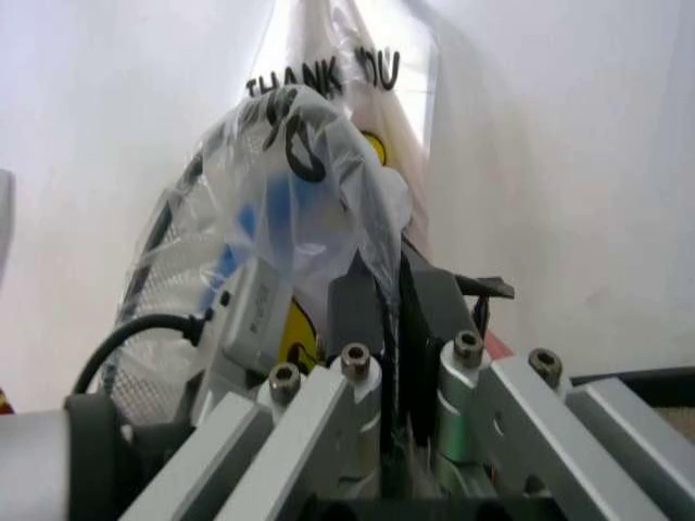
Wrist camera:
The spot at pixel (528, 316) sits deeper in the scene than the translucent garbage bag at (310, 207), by 36.6 centimetres.
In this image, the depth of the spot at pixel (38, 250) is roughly 59.4 centimetres.
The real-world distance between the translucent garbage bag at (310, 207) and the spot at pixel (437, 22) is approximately 34.7 centimetres.
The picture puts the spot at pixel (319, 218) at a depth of 14.7 centimetres.
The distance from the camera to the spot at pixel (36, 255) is 60.0 centimetres.
